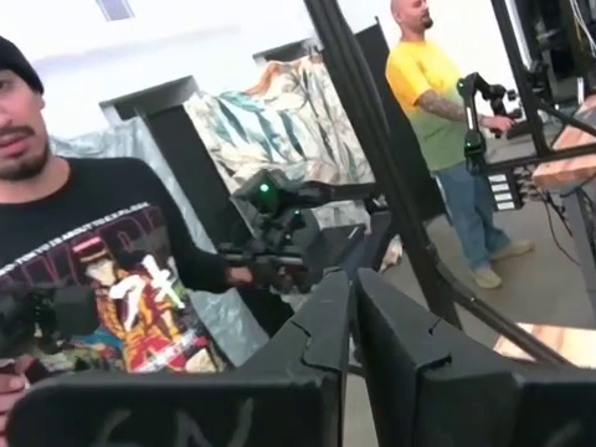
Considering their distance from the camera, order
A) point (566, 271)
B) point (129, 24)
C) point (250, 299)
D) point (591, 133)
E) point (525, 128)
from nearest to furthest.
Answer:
point (591, 133)
point (525, 128)
point (566, 271)
point (250, 299)
point (129, 24)

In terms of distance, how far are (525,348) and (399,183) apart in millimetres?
311

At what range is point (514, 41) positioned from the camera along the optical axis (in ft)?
4.69

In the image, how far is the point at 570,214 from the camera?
57.10 inches

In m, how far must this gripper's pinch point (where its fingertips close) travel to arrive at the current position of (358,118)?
0.53

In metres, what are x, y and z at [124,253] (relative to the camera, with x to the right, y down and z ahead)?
(-0.323, 0.057, 0.775)

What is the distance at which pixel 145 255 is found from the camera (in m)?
0.80

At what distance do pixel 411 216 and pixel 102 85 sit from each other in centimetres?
319.1

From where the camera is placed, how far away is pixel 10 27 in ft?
9.14

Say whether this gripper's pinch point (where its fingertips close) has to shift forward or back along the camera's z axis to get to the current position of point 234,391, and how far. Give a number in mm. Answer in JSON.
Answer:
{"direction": "back", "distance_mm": 74}

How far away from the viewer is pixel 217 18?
3581mm

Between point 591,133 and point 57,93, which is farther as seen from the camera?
point 57,93

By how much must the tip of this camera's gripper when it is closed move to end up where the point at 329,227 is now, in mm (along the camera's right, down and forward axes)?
(207, 12, 2698)

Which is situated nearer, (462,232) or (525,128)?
(525,128)

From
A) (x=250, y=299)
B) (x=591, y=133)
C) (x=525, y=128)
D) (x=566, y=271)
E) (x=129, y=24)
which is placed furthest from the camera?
(x=129, y=24)

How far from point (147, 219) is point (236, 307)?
5.894 feet

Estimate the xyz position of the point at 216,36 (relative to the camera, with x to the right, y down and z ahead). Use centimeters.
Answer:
(-71.3, -165.0, 358.8)

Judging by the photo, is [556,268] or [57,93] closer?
[556,268]

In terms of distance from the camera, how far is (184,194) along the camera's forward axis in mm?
2467

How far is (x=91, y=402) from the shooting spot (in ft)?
0.12

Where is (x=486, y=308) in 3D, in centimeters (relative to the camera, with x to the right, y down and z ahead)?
(29.2, 13.2, 61.2)

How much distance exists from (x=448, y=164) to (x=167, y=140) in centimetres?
165.5

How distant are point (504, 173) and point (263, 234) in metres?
1.27

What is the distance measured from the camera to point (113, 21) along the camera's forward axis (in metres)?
3.16

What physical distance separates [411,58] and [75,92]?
2.42 m

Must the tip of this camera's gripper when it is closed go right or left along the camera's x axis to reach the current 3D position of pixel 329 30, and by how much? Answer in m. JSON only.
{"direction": "right", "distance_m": 0.030}

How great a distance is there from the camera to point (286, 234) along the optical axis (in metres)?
0.77
